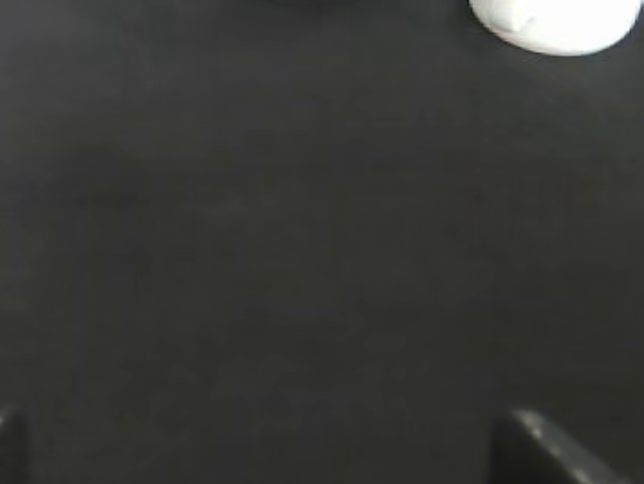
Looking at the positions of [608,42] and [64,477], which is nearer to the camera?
[64,477]

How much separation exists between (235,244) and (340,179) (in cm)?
6.2

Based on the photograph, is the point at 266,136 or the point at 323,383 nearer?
the point at 323,383

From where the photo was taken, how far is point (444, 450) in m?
0.32

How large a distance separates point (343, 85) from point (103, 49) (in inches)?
4.98

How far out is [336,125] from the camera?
43.0cm

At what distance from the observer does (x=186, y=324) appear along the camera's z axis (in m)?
0.34

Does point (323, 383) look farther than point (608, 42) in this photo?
No

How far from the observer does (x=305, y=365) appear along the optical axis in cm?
33.7

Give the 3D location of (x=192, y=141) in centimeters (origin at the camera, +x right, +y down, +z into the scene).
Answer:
(-6.1, -4.7, 41.4)

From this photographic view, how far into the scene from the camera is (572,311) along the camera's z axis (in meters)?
0.37

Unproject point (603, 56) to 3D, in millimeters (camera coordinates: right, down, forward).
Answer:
(146, -97, 483)

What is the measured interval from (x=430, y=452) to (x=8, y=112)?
0.829 feet

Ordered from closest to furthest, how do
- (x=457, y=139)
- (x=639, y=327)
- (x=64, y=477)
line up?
(x=64, y=477) → (x=639, y=327) → (x=457, y=139)

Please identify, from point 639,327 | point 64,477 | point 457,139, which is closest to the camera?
point 64,477

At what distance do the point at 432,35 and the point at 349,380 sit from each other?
0.739 ft

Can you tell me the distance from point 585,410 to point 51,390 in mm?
195

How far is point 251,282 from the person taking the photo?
361mm

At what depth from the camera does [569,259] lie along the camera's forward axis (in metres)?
0.39

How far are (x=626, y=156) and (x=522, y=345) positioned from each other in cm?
12.9

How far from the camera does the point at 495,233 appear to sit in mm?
391

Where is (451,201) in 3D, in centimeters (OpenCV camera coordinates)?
(5.7, -1.8, 40.1)

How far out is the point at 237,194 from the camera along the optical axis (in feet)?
1.29
